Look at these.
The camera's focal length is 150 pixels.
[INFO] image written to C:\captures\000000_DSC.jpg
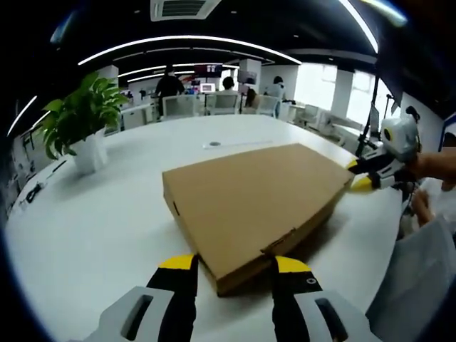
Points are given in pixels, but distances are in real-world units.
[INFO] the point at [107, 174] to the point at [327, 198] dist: 0.54 metres
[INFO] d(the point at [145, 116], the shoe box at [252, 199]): 3.51 metres
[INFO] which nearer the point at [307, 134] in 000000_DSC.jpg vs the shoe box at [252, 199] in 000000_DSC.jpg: the shoe box at [252, 199] in 000000_DSC.jpg
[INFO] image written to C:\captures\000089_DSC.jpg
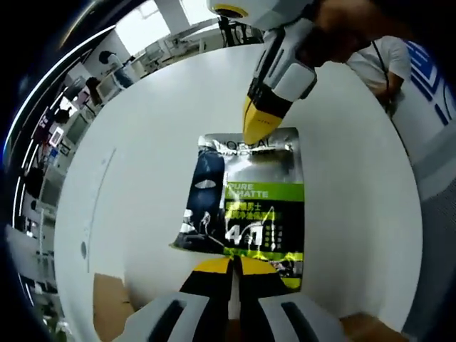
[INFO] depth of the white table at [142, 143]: 0.23 metres
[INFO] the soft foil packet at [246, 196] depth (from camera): 0.15 metres
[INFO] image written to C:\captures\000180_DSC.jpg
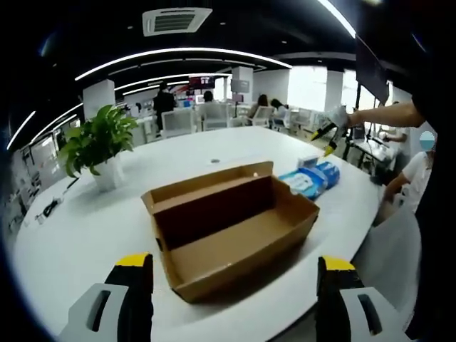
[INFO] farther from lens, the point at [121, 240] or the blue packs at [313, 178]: the blue packs at [313, 178]
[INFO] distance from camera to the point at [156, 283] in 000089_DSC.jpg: 0.14 metres
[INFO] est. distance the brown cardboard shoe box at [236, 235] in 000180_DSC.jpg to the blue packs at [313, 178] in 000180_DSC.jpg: 0.33 metres
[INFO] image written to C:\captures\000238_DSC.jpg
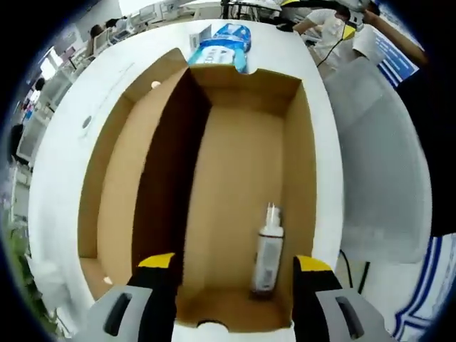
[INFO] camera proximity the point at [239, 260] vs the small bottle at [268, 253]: the small bottle at [268, 253]
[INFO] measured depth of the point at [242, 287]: 0.18 metres
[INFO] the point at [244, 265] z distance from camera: 0.19 metres
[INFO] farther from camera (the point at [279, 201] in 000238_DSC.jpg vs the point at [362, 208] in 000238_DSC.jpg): the point at [362, 208] in 000238_DSC.jpg
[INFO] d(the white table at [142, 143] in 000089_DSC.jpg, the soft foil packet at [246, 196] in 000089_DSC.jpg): 0.22 metres
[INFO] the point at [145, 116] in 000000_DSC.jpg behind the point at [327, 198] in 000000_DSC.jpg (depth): 2.44 metres
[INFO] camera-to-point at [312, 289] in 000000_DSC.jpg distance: 0.06 metres
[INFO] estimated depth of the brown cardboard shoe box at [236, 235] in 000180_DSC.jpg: 0.32 metres
